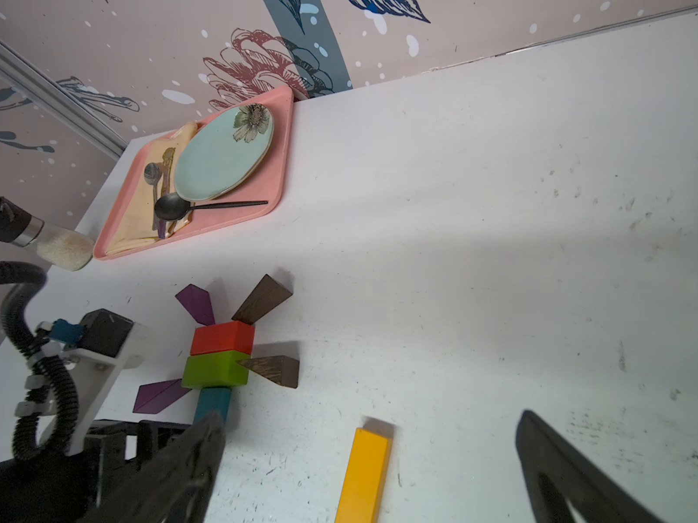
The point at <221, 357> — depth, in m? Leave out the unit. 0.318
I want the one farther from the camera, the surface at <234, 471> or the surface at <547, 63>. surface at <547, 63>
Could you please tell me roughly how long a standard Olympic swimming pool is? A standard Olympic swimming pool is 50 metres long.
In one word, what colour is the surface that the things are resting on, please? White
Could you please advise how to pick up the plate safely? Grip it gently by the rim.
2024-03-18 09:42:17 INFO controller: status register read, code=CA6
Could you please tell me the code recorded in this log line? The code recorded is CA6.
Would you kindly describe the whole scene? A pale tabletop holds a pink tray with a light teal plate, cutlery and a cloth, next to a container with a dark top. Nearby, colourful blocks and wedge-shaped pieces are arranged together, with a yellow block lying apart from them. Dark gripper parts show at the edge of the view, and the wall behind has a floral pattern.
